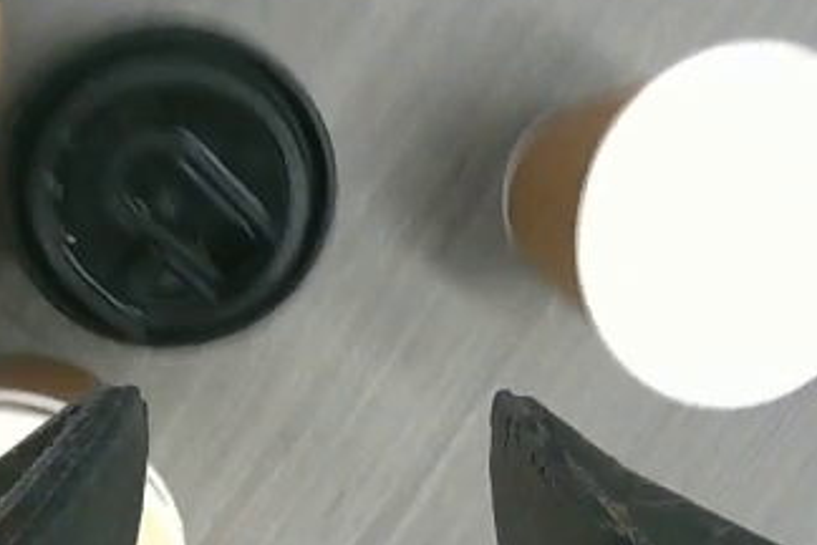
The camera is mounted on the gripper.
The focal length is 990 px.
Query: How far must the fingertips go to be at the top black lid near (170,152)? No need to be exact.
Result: 13 centimeters
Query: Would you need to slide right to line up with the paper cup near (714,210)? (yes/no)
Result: Yes
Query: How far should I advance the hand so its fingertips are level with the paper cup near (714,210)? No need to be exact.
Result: 9 centimeters
